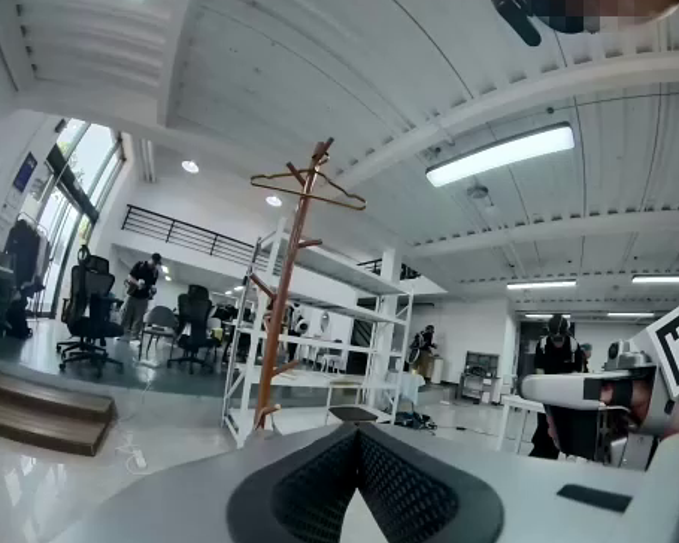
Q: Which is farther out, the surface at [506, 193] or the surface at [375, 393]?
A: the surface at [375, 393]
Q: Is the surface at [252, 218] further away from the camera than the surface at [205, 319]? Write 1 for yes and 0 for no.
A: 1
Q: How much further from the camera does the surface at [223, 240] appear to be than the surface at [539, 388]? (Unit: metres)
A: 7.21 m
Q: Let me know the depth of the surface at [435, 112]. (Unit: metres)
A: 1.61 m
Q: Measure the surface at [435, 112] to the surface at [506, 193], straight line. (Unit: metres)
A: 1.29 m
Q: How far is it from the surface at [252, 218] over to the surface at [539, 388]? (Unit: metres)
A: 8.57 m
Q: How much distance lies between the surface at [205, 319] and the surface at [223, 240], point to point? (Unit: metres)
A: 5.43 m
